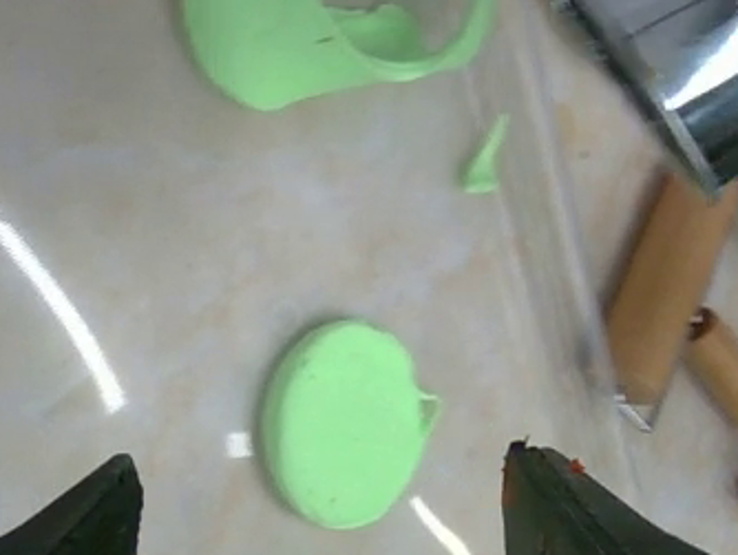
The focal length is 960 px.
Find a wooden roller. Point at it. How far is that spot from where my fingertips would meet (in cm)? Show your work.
Where the fingertips would meet: at (336, 473), depth ≈ 14.9 cm
Wooden roller: at (688, 228), depth ≈ 38.9 cm
Ahead = object depth − fingertip depth = 38.9 − 14.9 = 24.0 cm
Right of the fingertips ≈ 14.4 cm
Down from the fingertips ≈ -6.9 cm
Total distance = √(ahead² + right² + down²) = √(24.0² + 14.4² + (-6.9)²) = 28.8 cm
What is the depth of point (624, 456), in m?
0.411
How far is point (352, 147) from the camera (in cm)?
30.1
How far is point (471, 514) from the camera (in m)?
0.350
